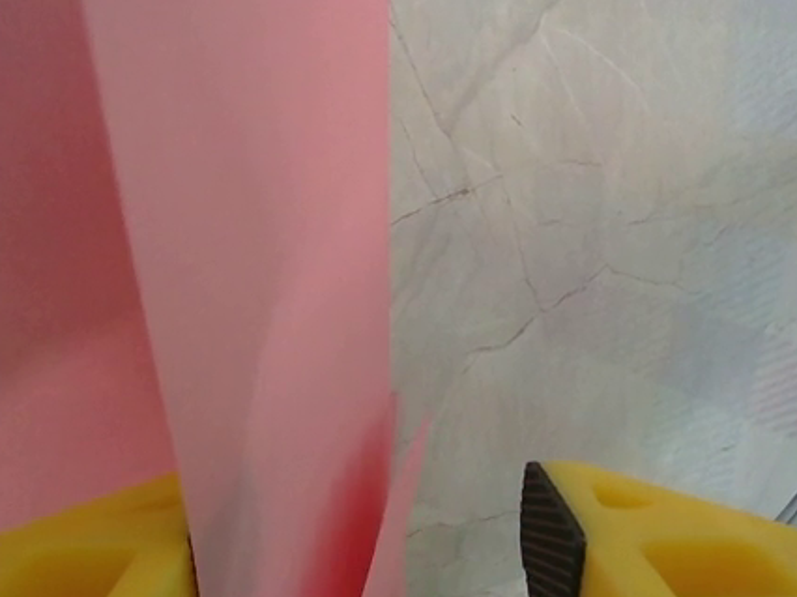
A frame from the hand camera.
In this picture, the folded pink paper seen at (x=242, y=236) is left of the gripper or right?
left
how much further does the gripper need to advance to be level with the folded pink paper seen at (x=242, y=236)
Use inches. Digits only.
1.8
